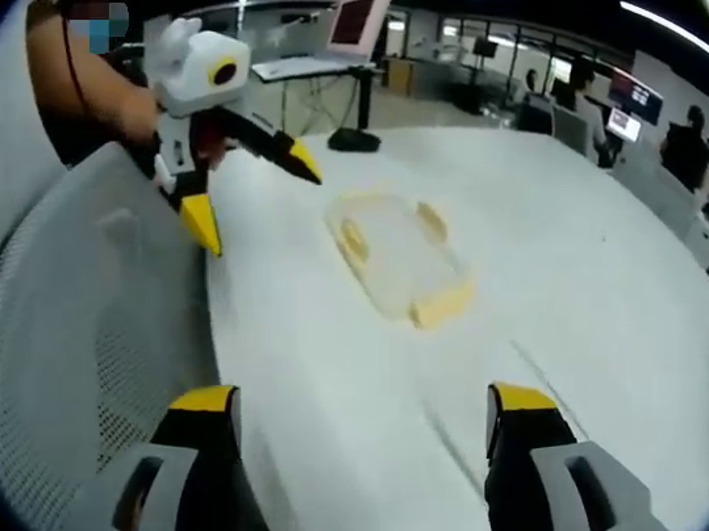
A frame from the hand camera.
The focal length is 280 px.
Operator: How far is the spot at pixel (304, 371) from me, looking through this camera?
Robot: Approximately 20.4 centimeters.
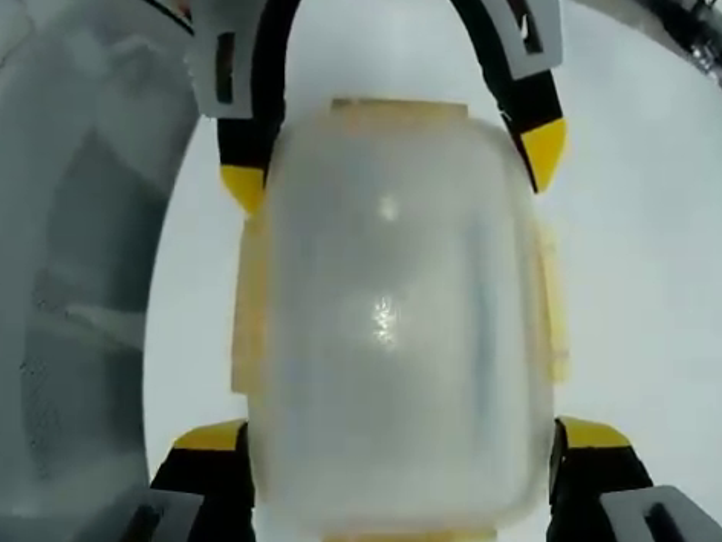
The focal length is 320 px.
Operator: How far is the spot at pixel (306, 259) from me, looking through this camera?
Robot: Approximately 13.1 centimeters.
